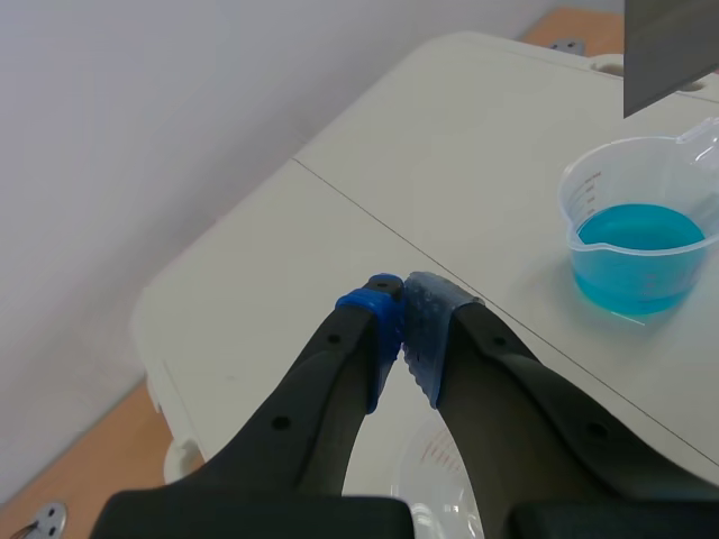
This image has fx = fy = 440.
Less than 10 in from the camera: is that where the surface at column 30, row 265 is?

No

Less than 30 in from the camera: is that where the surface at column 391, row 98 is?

Yes

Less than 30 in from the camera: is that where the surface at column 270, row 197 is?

Yes

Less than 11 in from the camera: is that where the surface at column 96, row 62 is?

No

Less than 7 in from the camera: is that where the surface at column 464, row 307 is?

Yes

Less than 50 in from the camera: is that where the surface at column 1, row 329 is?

Yes

